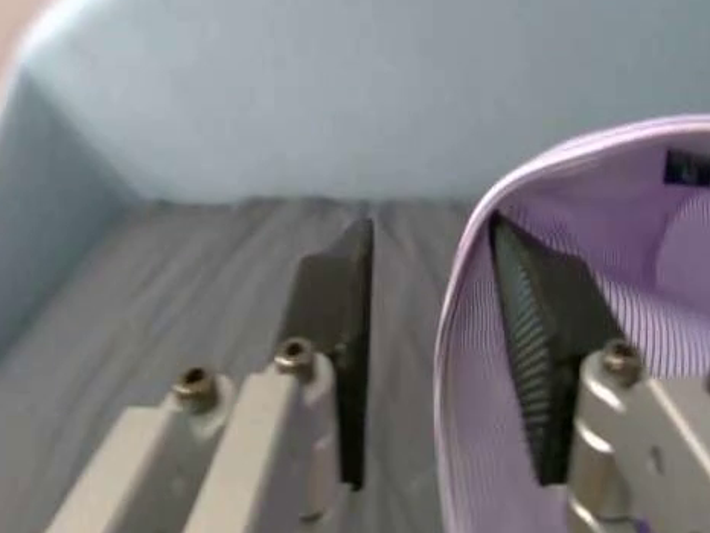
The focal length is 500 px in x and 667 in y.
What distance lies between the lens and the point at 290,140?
0.76 metres

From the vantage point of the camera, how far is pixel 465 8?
49.2 centimetres

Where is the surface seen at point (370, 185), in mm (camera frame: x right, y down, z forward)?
(25, -89, 724)

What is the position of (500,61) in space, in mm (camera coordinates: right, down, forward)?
(151, -159, 501)

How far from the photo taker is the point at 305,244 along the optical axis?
699mm

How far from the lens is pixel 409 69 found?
575 millimetres

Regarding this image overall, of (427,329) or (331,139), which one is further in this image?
(331,139)

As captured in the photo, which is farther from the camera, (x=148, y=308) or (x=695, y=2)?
(x=148, y=308)

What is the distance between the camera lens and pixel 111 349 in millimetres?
774

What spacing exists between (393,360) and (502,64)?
254 millimetres

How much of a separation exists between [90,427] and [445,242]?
0.49 meters

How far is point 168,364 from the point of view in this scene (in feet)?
2.19

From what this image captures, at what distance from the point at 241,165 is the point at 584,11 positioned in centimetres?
59.0

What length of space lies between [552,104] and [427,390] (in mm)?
255

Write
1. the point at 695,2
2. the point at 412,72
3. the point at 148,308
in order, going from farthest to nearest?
the point at 148,308 > the point at 412,72 > the point at 695,2

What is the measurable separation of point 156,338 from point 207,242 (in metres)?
0.16

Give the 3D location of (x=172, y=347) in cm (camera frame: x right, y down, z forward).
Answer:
(-24.6, 8.3, 69.3)

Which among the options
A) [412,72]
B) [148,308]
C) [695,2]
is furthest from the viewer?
[148,308]

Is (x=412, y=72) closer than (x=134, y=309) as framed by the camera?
Yes

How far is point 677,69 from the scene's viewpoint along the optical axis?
0.41 meters

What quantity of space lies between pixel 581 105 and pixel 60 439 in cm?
71.2

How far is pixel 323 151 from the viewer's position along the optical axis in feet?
2.42

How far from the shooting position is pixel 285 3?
61.2 centimetres
